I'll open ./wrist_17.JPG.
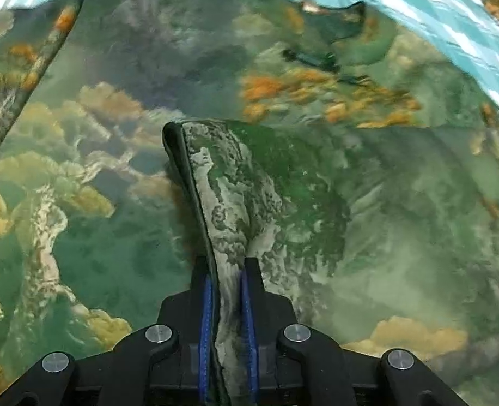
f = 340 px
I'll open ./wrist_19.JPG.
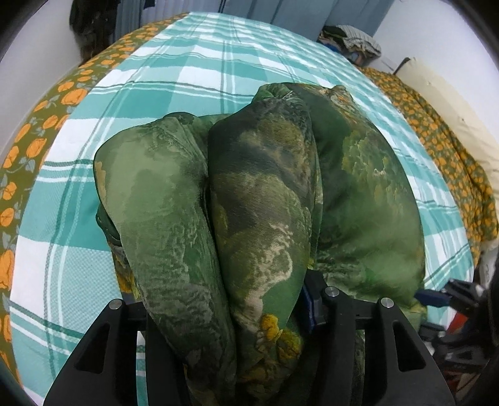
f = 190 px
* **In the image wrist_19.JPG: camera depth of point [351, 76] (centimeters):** 76.0
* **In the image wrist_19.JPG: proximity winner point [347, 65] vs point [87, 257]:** point [87, 257]
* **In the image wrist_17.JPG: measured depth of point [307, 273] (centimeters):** 13.0
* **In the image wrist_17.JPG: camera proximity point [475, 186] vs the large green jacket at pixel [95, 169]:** large green jacket at pixel [95, 169]
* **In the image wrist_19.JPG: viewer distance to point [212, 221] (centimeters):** 8.2
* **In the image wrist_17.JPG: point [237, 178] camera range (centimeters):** 11.7
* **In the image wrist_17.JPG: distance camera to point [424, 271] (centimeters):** 14.9
